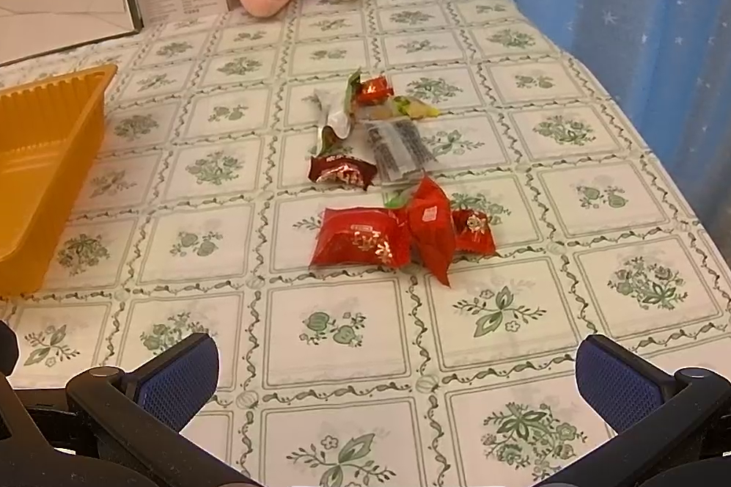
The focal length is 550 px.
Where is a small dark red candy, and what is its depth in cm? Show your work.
Position in the image: (474, 234)
Edge pixels: (470, 209), (477, 253)
Apparent size = sqrt((477 - 470)**2 + (253 - 209)**2) = 45 px
Actual size ~ 3.0 cm
Depth = focal length * actual size / apparent size = 550 * 3.0 / 45 = 36.7 cm
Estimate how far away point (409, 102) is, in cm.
48.1
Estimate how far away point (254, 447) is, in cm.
27.0
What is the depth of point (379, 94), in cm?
49.5
